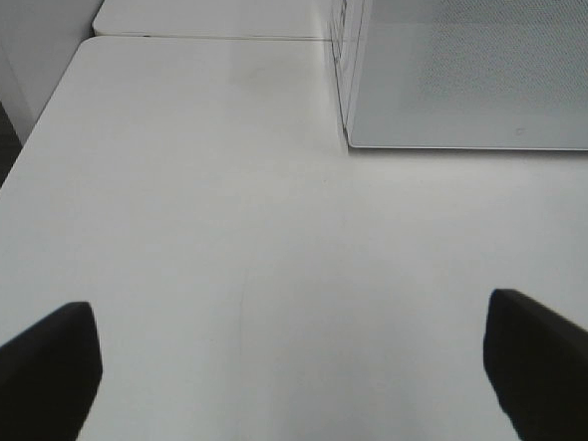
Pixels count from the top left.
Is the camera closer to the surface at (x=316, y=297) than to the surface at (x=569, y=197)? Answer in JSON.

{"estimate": true}

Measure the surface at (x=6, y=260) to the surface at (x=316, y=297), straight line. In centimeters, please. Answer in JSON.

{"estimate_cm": 27.0}

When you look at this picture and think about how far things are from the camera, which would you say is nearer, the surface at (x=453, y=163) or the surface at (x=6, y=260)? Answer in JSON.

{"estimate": "surface at (x=6, y=260)"}

